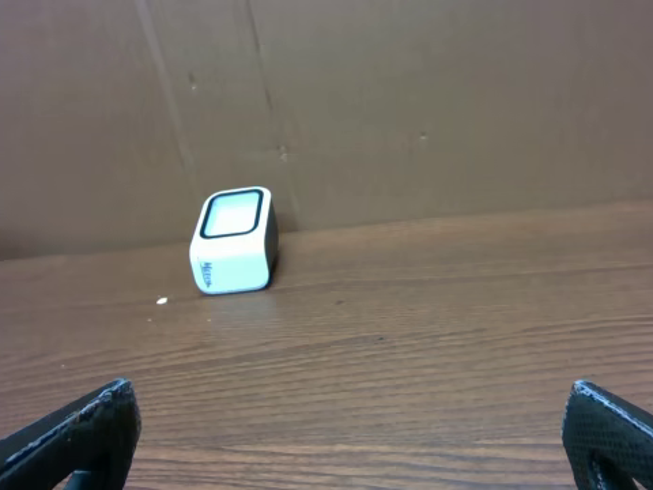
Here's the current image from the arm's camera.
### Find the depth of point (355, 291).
~485mm.

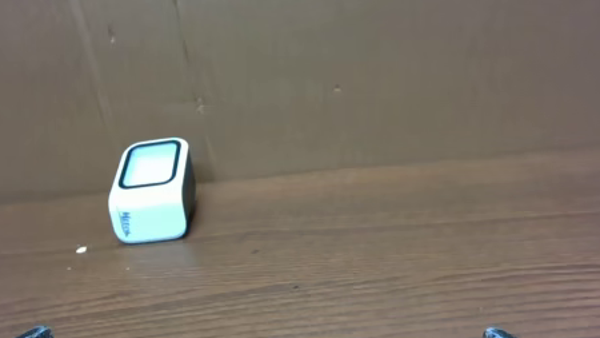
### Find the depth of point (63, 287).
~437mm.

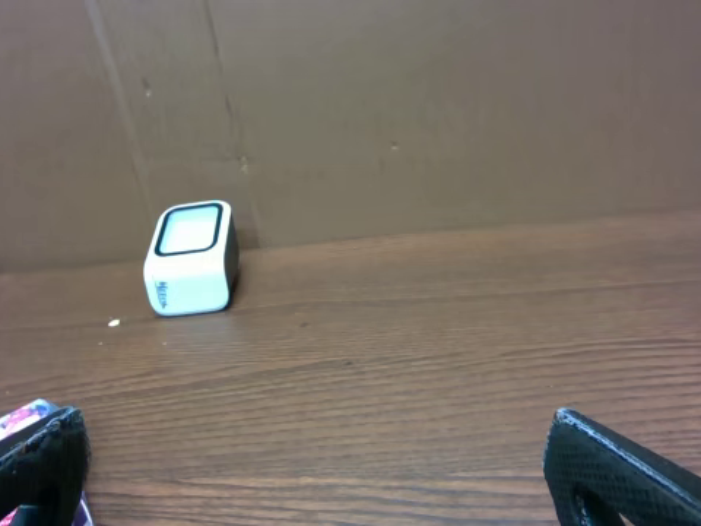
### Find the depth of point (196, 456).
~331mm.

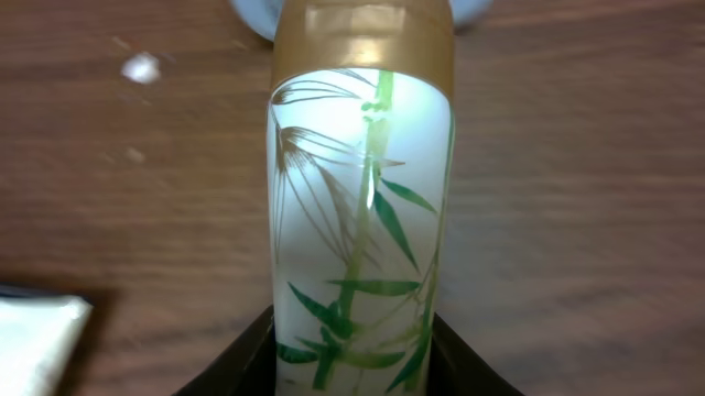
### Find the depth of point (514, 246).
~115mm.

